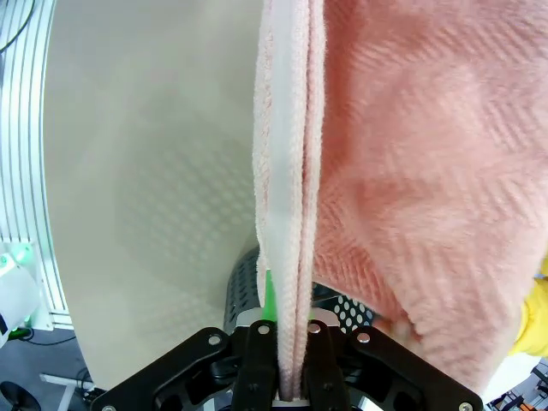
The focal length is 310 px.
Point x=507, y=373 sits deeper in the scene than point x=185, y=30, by 20.9 inches.
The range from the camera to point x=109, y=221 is 17.9 inches.
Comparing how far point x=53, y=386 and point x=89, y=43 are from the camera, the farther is point x=53, y=386.
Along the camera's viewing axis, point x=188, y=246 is 19.4 inches out.
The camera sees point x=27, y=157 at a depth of 20.0 inches.
